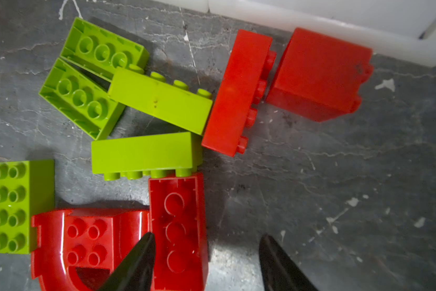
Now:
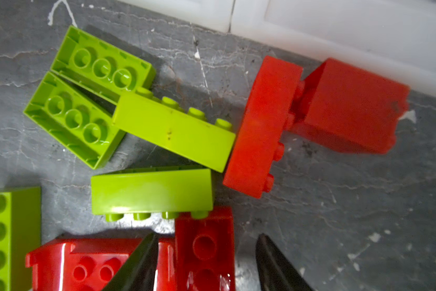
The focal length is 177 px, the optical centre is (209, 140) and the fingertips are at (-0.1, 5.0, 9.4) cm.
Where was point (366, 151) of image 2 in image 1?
[334, 113]
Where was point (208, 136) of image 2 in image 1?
[189, 103]
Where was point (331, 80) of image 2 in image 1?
[299, 47]
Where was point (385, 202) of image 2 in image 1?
[363, 168]
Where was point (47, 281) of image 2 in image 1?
[49, 240]
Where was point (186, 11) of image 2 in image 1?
out of view
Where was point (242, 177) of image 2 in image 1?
[218, 138]
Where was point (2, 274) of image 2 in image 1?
[23, 229]
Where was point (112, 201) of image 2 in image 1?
[109, 161]
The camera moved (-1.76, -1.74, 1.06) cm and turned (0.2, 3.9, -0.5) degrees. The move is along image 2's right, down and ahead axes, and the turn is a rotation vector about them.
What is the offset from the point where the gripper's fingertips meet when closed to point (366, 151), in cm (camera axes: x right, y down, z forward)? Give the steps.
Same point in image 1: (334, 113)
Lens distortion: small
With the camera's turn undone = (334, 113) rotated by (-0.2, -3.9, 0.5) degrees = (317, 116)
Shift in x = 317 - 366 = -49 px
Pixels from centre = 317 - 209 = 108 px
Depth = (focal length * move right - pixels from centre * move ahead) / shift = (177 * (-1.76) - 108 * 1.06) / (-49) = (-311.52 - 114.48) / (-49) = -426 / (-49) = 8.7 cm
Right of the camera = (x - centre x) * depth / focal length = (366 - 209) * 8.7 / 177 = 7.7 cm
Down from the camera = (y - centre y) * depth / focal length = (151 - 140) * 8.7 / 177 = 0.5 cm
From the fingertips = (right, down, depth) - fingertips = (7.7, 0.5, 8.7) - (-0.1, 5.0, 9.4) = (7.8, -4.5, -0.7) cm
Is that point where the fingertips would close? no
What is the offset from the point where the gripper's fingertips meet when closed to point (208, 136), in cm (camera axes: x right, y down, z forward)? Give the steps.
Same point in image 1: (189, 103)
Lens distortion: small
With the camera's turn undone = (189, 103) rotated by (-0.2, -3.9, 0.5) degrees = (177, 103)
Shift in y = 103 - 136 = -33 px
Pixels from centre = 103 - 140 = -37 px
Depth = (focal length * move down - pixels from centre * move ahead) / shift = (177 * (-1.74) - (-37) * 1.06) / (-33) = (-307.98 - (-39.22)) / (-33) = -268.76 / (-33) = 8.1 cm
Right of the camera = (x - centre x) * depth / focal length = (208 - 209) * 8.1 / 177 = 0.0 cm
Down from the camera = (y - centre y) * depth / focal length = (136 - 140) * 8.1 / 177 = -0.2 cm
From the fingertips = (right, down, depth) - fingertips = (0.0, -0.2, 8.1) - (-0.1, 5.0, 9.4) = (0.1, -5.2, -1.3) cm
Is that point where the fingertips would close? no
